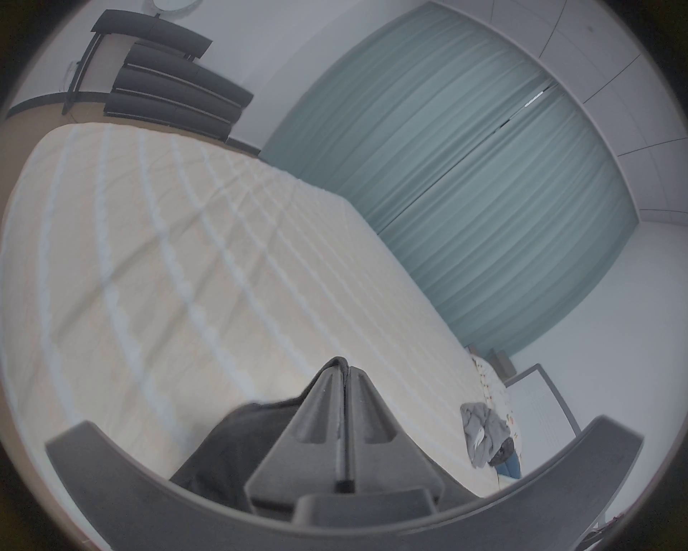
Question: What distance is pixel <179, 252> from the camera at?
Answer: 180 mm

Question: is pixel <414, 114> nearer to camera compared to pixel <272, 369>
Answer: no

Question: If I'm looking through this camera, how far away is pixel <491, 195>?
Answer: 1124 mm

